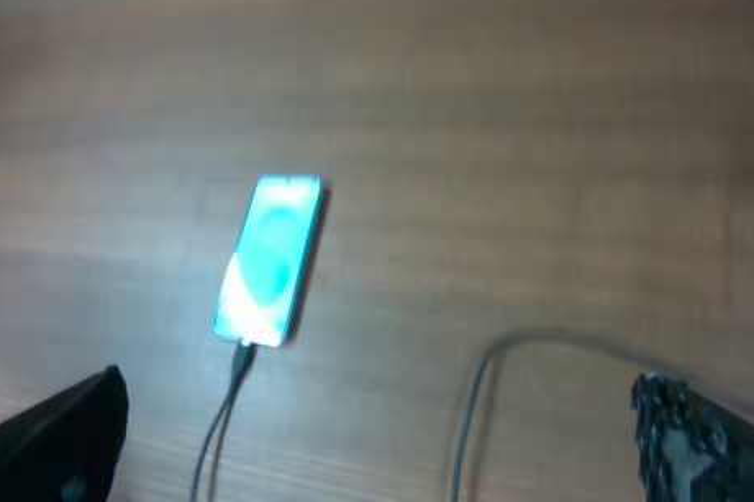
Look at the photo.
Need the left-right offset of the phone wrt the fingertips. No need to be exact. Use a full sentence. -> Measured sideways from the fingers, the position of the phone is 100 mm to the left.
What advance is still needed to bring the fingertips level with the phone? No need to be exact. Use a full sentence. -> The forward offset of the phone from the gripper's fingertips along the tool axis is 309 mm.
